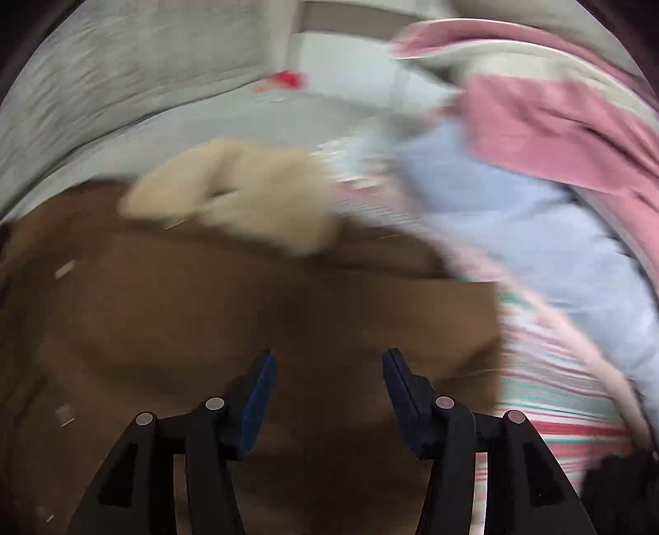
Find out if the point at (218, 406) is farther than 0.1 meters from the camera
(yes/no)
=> No.
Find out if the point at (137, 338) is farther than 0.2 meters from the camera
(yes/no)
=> No.
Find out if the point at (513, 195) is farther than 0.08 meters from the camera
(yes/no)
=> Yes.
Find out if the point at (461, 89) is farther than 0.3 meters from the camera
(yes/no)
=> No.
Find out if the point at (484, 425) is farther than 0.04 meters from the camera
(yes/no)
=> Yes.
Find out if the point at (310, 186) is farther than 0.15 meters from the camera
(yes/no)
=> Yes.
